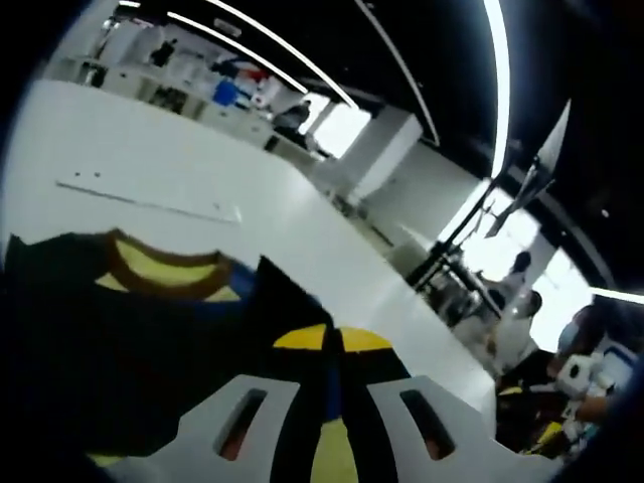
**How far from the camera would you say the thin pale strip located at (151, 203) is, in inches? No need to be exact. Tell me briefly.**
The camera is separated from the thin pale strip located at (151, 203) by 8 in.

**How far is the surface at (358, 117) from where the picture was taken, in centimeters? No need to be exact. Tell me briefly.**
Relative to the camera, the surface at (358, 117) sits at a depth of 471 cm.

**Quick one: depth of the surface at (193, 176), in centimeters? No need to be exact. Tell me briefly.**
The camera sees the surface at (193, 176) at a depth of 31 cm.

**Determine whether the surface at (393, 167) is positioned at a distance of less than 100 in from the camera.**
No

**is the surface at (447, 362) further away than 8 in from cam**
Yes

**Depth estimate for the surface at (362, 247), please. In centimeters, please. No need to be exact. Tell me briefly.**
From the viewpoint of this photo, the surface at (362, 247) is 59 cm away.

